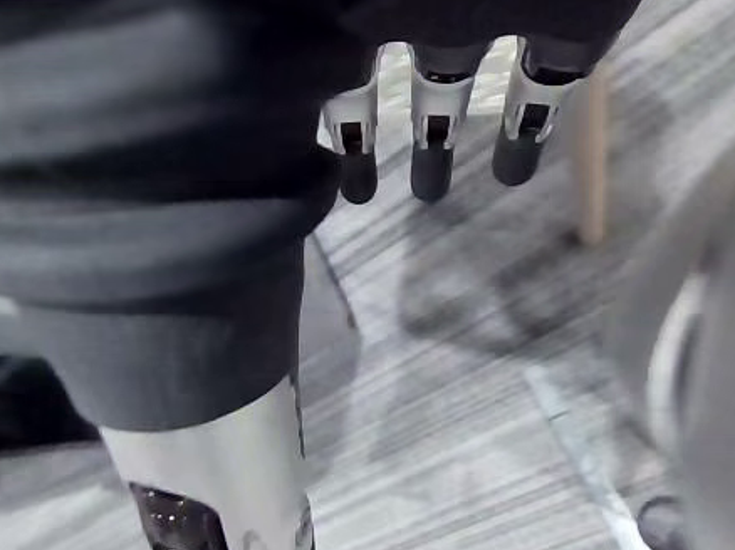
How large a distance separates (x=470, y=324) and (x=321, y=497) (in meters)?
0.282

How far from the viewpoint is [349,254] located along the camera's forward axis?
0.632 m

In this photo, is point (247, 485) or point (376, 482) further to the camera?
point (376, 482)

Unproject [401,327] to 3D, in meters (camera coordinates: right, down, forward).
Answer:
(0.041, 0.062, 0.593)

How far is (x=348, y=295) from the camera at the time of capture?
626mm

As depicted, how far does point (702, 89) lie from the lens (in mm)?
502

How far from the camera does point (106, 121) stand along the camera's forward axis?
4.4cm

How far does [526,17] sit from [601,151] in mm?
396

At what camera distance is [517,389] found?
0.533 m

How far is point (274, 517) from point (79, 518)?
0.889 metres

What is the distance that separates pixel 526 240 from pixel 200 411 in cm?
53.0

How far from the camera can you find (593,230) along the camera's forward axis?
0.516m

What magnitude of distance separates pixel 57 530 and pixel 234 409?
94.6 cm

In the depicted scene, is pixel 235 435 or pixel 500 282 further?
pixel 500 282

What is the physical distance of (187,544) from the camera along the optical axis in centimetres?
6.3

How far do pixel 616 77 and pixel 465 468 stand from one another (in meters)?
0.444

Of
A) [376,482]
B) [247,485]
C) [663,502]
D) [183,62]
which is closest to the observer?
[183,62]

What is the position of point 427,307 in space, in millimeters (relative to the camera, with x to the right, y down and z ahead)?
(69, 38, 584)

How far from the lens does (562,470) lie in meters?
0.507

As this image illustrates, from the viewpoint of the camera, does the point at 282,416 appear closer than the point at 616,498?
Yes

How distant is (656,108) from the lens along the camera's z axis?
51.6 centimetres

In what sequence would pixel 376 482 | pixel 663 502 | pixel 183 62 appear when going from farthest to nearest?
pixel 376 482
pixel 663 502
pixel 183 62

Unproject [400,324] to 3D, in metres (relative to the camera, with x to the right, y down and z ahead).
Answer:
(0.039, 0.059, 0.594)
